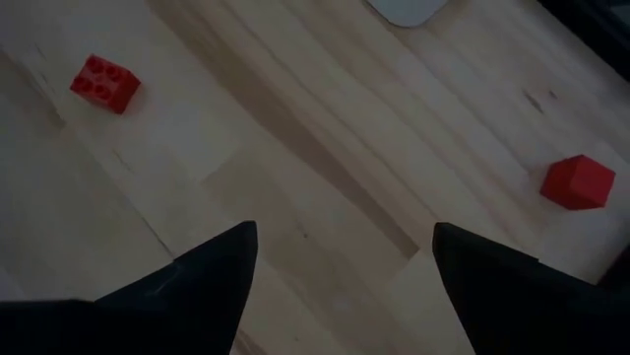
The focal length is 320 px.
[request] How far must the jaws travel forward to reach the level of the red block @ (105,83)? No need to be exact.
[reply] Moving straight along its axis, the tool tip reaches the level of the red block @ (105,83) after 15cm.
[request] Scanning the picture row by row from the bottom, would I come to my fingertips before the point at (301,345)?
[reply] No.
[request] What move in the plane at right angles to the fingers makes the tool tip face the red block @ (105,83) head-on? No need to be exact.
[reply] Getting the TCP in line with the red block @ (105,83) takes 17cm left and 4cm up.
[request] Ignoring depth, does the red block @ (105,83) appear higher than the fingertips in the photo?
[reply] Yes.
